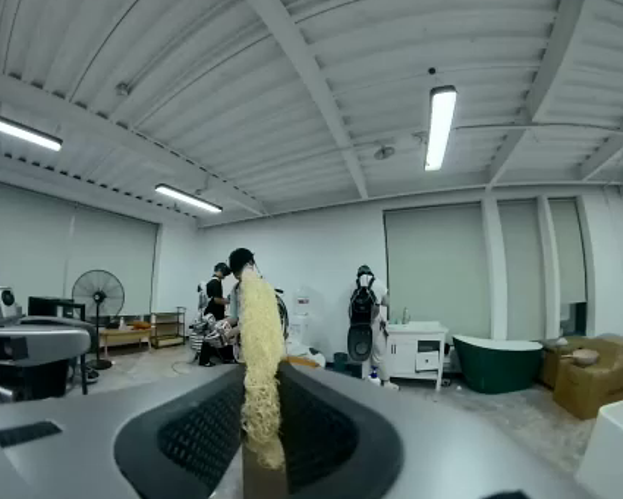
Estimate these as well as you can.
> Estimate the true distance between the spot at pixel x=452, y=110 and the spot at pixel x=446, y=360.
The distance of the spot at pixel x=452, y=110 from the spot at pixel x=446, y=360 is about 2.943 m.
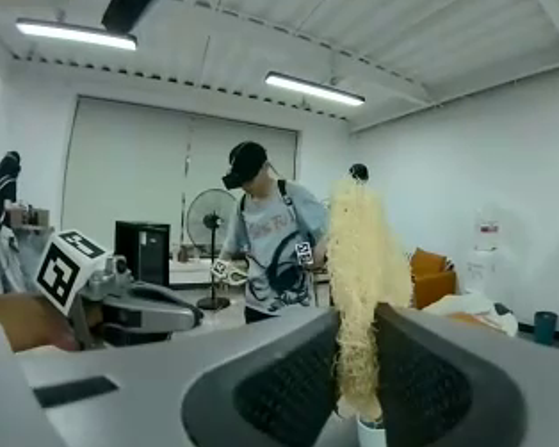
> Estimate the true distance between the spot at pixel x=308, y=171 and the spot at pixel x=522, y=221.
The distance of the spot at pixel x=308, y=171 from the spot at pixel x=522, y=221 is about 3.273 m.
